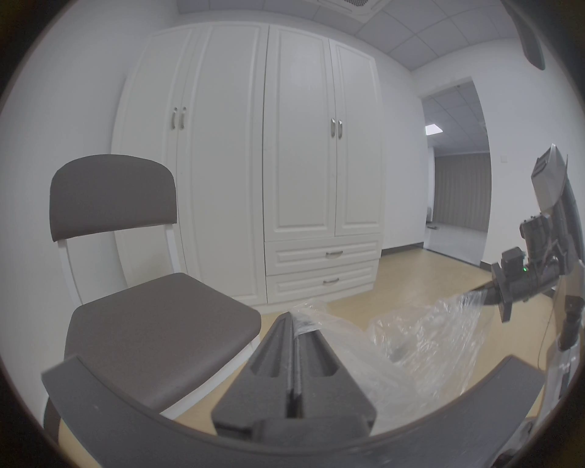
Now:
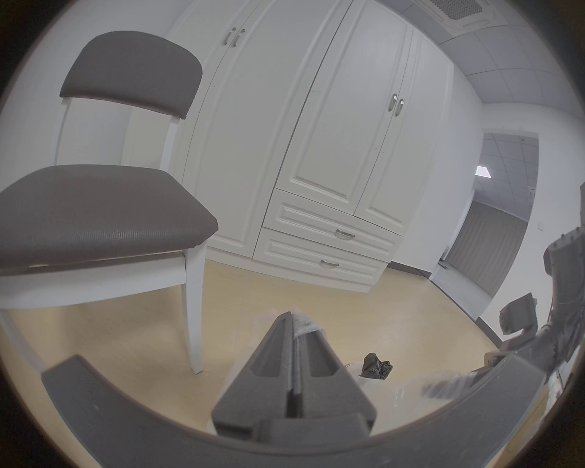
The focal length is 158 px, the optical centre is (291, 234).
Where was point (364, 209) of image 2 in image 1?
[341, 227]
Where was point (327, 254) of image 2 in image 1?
[326, 274]
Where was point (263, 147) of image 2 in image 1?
[243, 214]
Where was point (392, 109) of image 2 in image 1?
[335, 133]
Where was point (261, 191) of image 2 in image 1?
[255, 249]
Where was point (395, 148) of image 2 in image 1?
[348, 167]
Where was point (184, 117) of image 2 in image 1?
[175, 222]
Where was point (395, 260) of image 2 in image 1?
[386, 246]
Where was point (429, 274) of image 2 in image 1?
[422, 244]
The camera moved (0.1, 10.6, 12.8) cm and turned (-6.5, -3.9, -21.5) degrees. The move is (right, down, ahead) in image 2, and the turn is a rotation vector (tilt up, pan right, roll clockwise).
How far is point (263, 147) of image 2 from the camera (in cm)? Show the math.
In image 1: (243, 214)
Lens distortion: too large to triangulate
Estimated depth ~ 57.9 cm
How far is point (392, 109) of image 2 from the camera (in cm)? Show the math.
In image 1: (335, 133)
Lens distortion: too large to triangulate
Estimated depth ~ 54.5 cm
